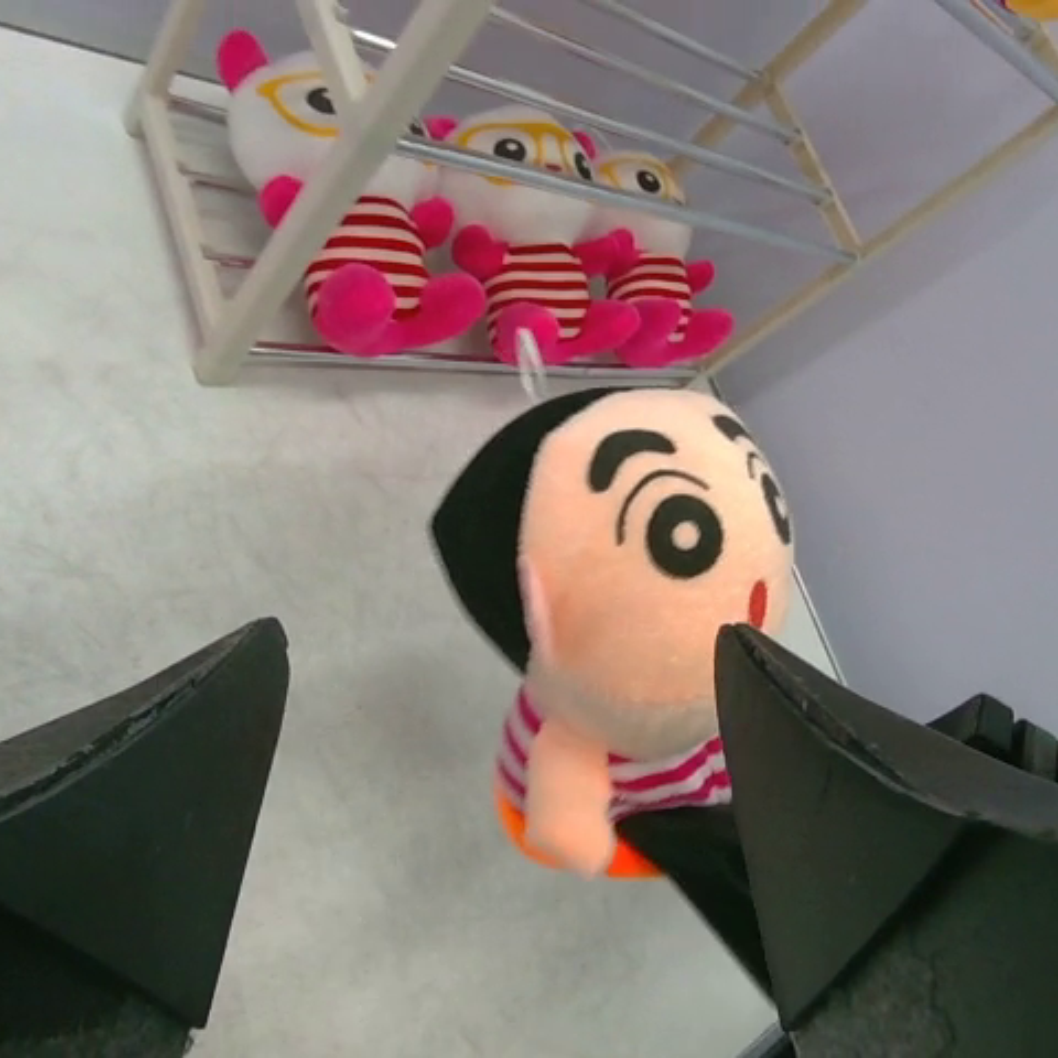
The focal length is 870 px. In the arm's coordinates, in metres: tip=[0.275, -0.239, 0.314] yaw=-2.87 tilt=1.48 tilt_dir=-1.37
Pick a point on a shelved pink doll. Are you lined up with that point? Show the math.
Shelved pink doll: at (378, 303)
Going straight down, the gripper lands at: (72, 889)
Gap right in the picture ≈ 0.048 m
Gap up in the picture ≈ 0.285 m
Picture right, in the arm's axes = (cos(yaw), sin(yaw)) = (cos(-2.87), sin(-2.87)) = (-0.963, -0.268)
Picture up, in the arm's axes = (-sin(yaw), cos(yaw)) = (0.268, -0.963)
Move = gap right * picture right + gap up * picture up = 0.048 * (-0.963, -0.268) + 0.285 * (0.268, -0.963) = (0.030, -0.287) m
Goal = tip + move = (0.275, -0.239) + (0.030, -0.287) = (0.305, -0.526) m
Distance to move = sqrt(0.030^2 + (-0.287)^2) = 0.289 m
Lined up (within 0.02 m)? 0.289 >= 0.02, so no
